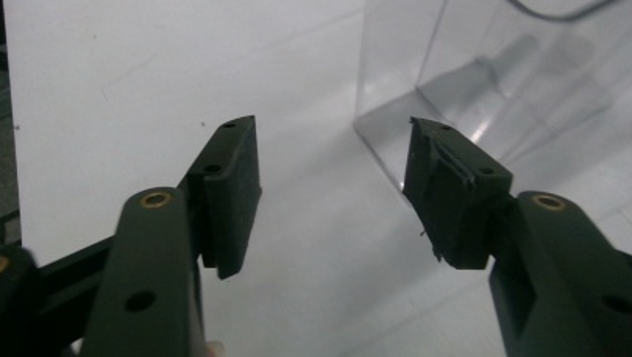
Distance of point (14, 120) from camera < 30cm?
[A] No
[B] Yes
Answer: [B] Yes
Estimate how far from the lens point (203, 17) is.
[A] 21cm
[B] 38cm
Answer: [A] 21cm
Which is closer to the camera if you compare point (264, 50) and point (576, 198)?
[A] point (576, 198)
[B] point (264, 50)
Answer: [A] point (576, 198)
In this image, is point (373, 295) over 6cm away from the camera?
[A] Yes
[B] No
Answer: [A] Yes
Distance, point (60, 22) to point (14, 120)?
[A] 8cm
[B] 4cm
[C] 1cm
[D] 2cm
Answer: [A] 8cm
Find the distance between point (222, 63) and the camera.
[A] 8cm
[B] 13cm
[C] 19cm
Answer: [C] 19cm
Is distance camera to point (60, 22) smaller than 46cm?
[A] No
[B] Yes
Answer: [B] Yes
